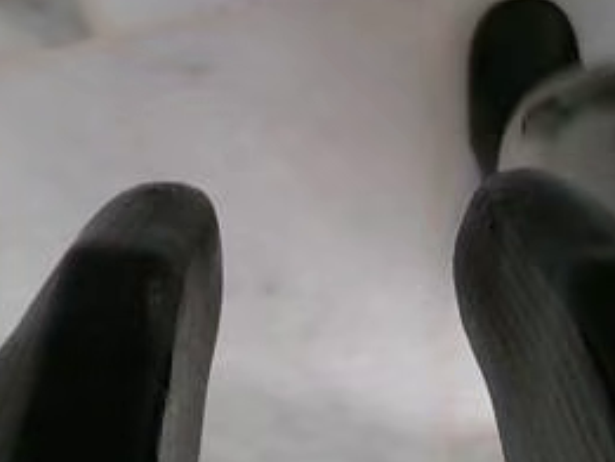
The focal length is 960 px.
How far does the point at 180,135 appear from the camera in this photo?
0.643m

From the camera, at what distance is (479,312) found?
3.98 inches

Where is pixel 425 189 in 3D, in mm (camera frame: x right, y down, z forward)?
(78, -29, 650)

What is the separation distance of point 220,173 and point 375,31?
0.140 m

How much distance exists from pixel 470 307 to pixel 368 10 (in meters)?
0.540

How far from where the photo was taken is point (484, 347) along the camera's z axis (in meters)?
0.101

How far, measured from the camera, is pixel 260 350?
2.205ft

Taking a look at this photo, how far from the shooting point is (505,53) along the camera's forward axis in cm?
60.3

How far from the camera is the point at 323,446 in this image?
69.3cm

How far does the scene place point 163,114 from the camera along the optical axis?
641 mm

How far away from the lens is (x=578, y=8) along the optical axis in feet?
2.033

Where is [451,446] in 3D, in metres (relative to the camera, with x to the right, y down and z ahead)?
(0.100, 0.150, 0.691)

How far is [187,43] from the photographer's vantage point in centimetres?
63.0

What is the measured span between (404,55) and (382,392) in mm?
235

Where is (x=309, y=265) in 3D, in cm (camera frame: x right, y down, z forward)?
(0.1, 2.2, 66.3)
